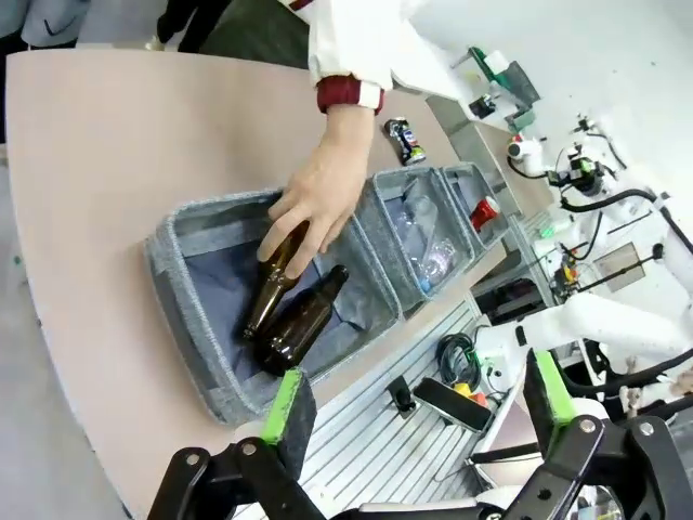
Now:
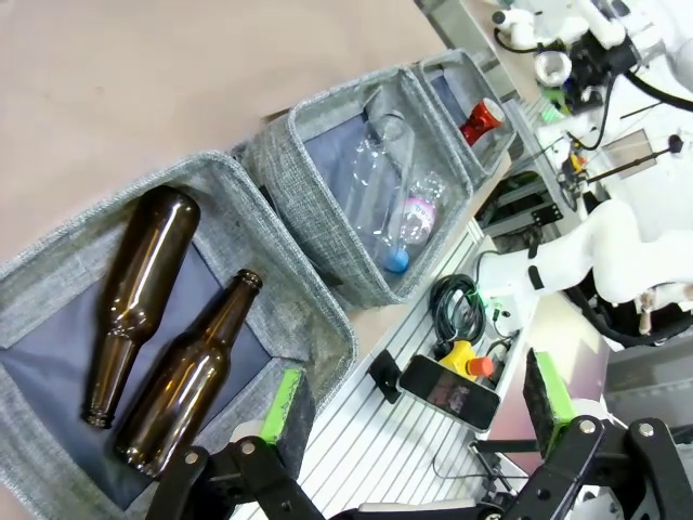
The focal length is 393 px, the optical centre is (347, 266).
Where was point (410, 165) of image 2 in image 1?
[433, 233]
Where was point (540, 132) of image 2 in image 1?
[536, 244]
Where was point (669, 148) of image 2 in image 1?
[653, 255]
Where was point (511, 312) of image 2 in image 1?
[502, 371]
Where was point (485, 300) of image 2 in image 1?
[481, 360]
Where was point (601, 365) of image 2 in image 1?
hidden
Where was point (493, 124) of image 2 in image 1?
[491, 214]
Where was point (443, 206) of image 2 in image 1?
[453, 264]
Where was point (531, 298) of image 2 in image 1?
[518, 356]
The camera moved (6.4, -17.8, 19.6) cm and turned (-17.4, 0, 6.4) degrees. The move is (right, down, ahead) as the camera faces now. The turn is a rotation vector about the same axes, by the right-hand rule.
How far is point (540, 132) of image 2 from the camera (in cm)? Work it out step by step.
Same point in image 1: (536, 244)
Lens distortion: too large to triangulate
Estimated depth ≈ 163.9 cm
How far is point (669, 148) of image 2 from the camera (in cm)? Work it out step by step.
Same point in image 1: (653, 255)
Lens distortion: too large to triangulate
Estimated depth ≈ 144.4 cm
